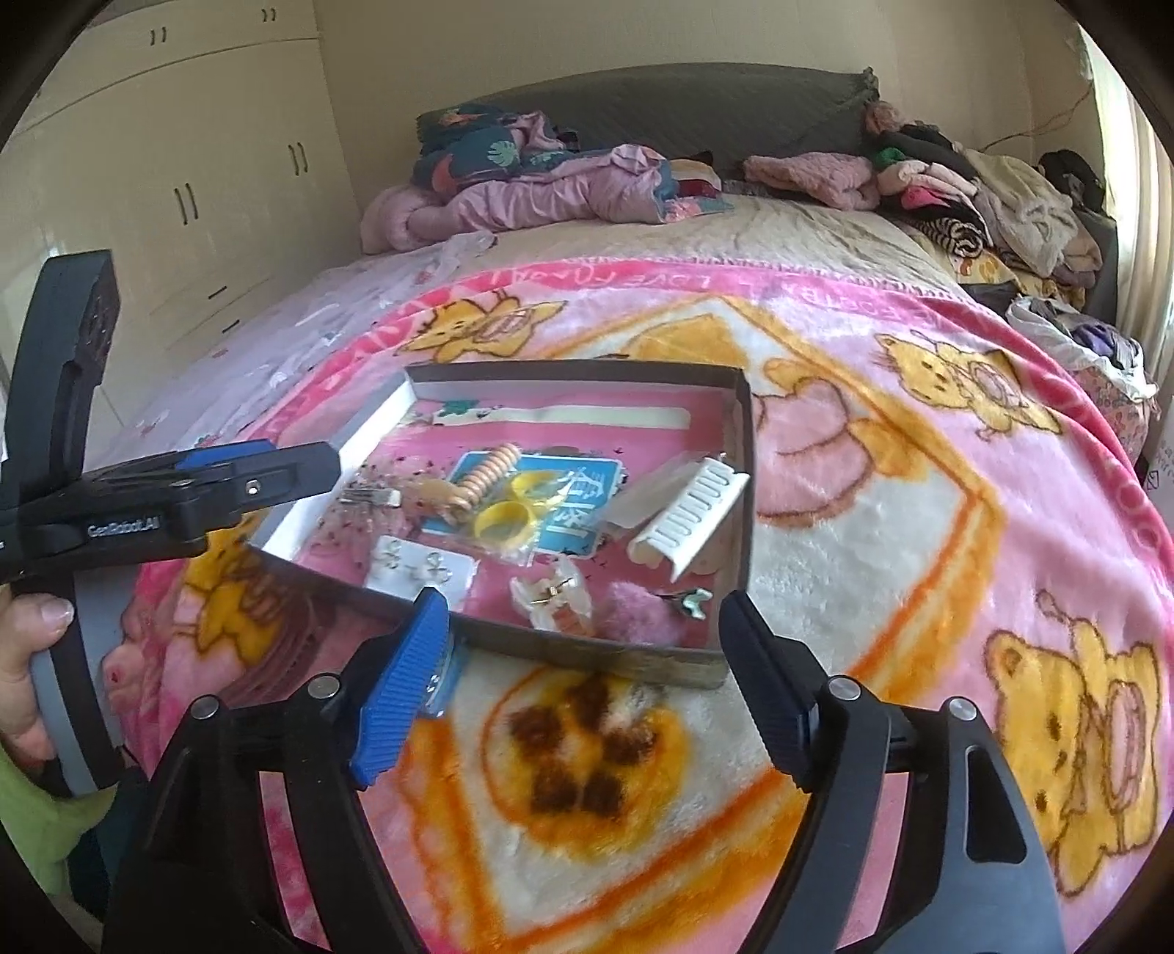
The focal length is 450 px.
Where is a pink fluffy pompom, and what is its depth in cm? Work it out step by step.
Location: (633, 614)
Opposite edges: (603, 607), (685, 626)
Size in pixels = sqrt((685 - 603)^2 + (626 - 607)^2) = 84 px
True size: about 3.6 cm
Distance = focal length * true size / size in pixels = 450 * 3.6 / 84 = 19.3 cm
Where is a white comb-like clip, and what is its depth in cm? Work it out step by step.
Location: (682, 528)
Opposite edges: (671, 503), (712, 534)
Size in pixels = sqrt((712 - 671)^2 + (534 - 503)^2) = 51 px
True size: about 2.5 cm
Distance = focal length * true size / size in pixels = 450 * 2.5 / 51 = 22.1 cm
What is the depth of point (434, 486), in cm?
27.3
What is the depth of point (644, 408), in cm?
34.7
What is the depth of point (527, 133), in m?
1.200
